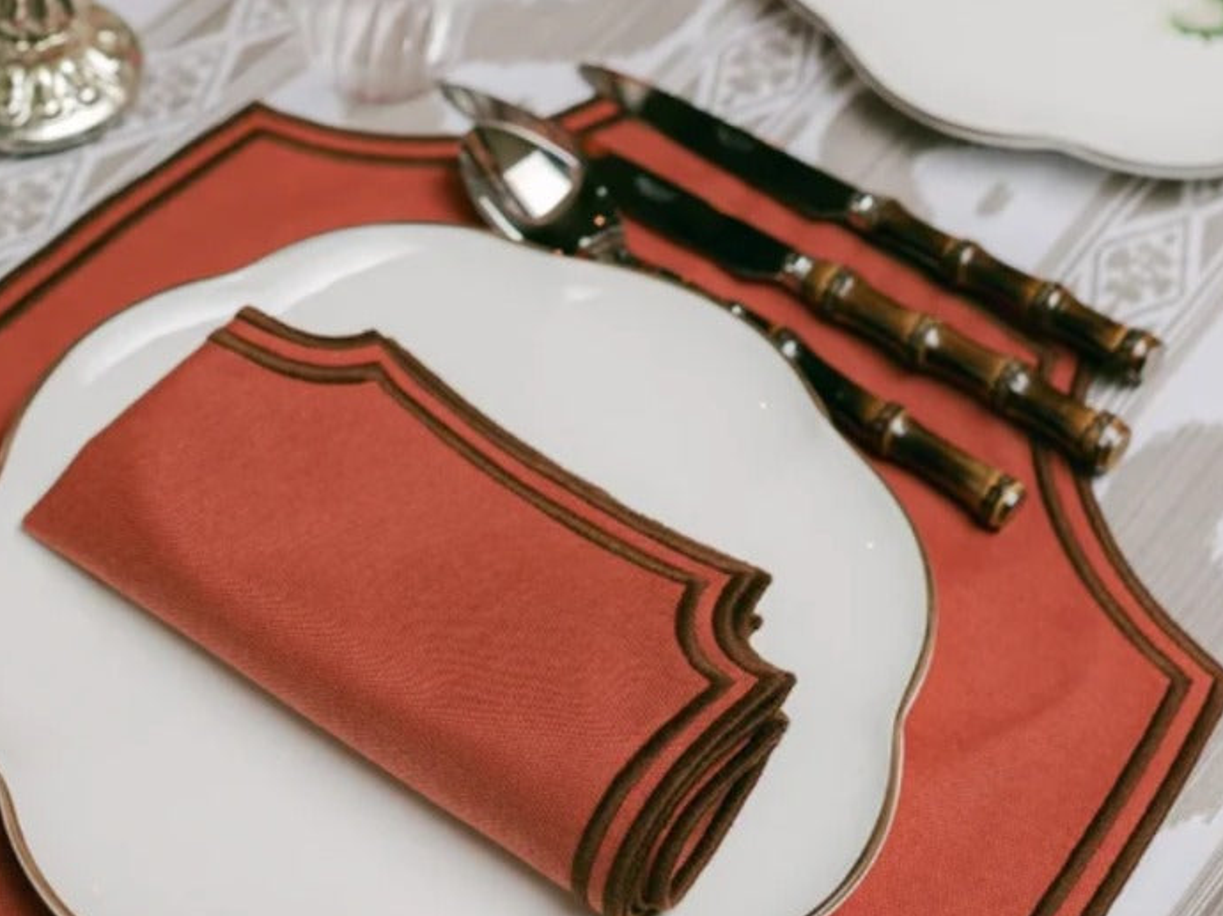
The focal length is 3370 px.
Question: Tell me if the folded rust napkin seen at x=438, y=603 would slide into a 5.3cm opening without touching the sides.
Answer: No

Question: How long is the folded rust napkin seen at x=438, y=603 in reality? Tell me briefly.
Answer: About 19.0cm.

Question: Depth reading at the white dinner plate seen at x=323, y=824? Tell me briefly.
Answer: I'd estimate 87.1cm.

